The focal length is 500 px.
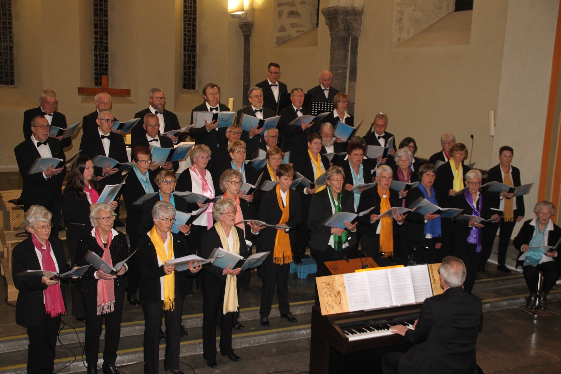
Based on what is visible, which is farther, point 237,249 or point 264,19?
point 264,19

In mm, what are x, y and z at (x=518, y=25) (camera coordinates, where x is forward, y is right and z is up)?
(7023, 3320, 2259)

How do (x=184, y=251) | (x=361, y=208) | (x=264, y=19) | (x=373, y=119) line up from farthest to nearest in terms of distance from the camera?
(x=264, y=19), (x=373, y=119), (x=361, y=208), (x=184, y=251)

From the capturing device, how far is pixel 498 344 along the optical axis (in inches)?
211

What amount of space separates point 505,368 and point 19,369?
4.39m

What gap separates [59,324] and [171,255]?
3.32 ft

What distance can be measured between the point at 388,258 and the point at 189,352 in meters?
2.40

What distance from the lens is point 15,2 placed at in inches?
415

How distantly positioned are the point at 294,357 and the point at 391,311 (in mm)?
1289

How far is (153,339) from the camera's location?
13.1 feet

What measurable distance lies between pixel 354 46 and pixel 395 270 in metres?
6.90

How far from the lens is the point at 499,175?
21.9ft

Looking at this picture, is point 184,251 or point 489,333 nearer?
point 184,251

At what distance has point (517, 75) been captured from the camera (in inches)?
280

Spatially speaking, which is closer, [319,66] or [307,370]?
[307,370]

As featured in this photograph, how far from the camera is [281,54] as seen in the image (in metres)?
11.7

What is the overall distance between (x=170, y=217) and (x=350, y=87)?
699 centimetres

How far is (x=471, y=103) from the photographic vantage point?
25.7 feet

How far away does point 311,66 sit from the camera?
1094 centimetres

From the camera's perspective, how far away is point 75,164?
4559 mm

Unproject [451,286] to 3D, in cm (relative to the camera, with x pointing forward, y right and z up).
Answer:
(339, 115, -67)

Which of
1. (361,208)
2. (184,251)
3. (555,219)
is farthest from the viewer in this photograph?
(555,219)

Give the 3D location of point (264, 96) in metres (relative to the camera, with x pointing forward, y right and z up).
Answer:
(7.57, -0.24, 1.36)
